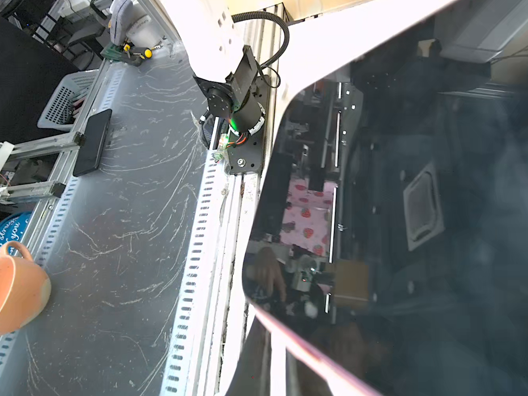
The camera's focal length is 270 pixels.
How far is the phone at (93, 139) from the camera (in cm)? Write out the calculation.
Actual size ≈ 16.5 cm
Opposite edges: (84, 174), (102, 111)
Size in pixels = sqrt((102 - 84)^2 + (174 - 111)^2) = 66 px
Distance from the camera = focal length * actual size / size in pixels = 270 * 16.5 / 66 = 67.5 cm
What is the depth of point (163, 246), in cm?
44.5
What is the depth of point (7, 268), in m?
0.466
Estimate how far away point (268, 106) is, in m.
0.489
